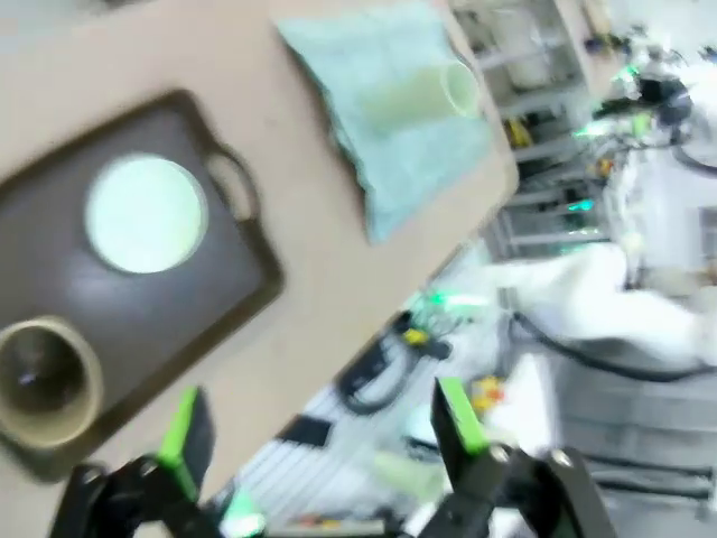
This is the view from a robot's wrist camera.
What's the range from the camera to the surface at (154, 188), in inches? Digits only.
14.4
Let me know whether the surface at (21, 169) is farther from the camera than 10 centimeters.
yep
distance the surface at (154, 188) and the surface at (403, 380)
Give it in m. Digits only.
0.691
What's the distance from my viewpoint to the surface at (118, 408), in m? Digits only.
0.377
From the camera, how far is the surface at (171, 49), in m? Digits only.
0.415
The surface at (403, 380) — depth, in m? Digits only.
0.890
